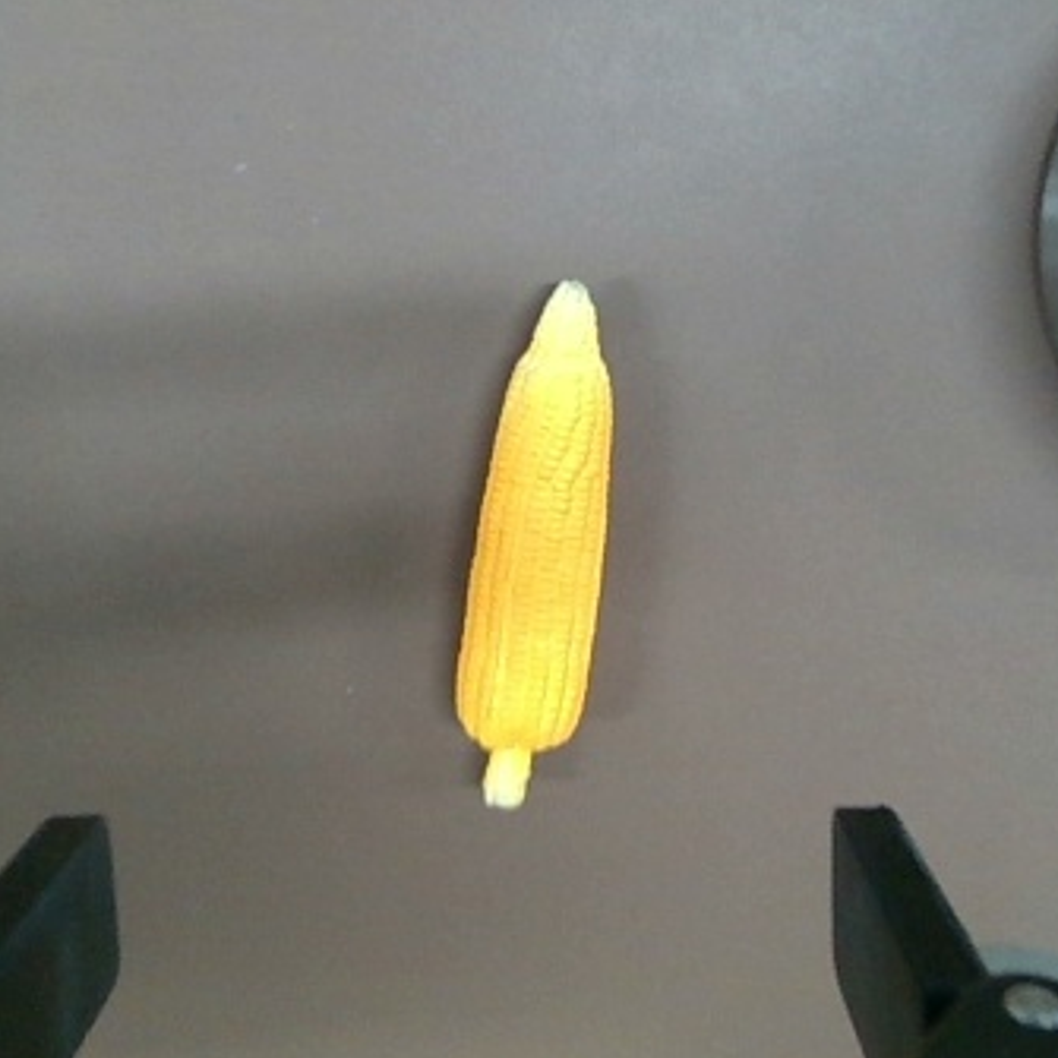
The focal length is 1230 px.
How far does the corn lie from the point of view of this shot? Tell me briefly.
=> 0.449 m, roughly.
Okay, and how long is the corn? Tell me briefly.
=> 0.209 m.
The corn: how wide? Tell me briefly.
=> Probably around 0.046 m.
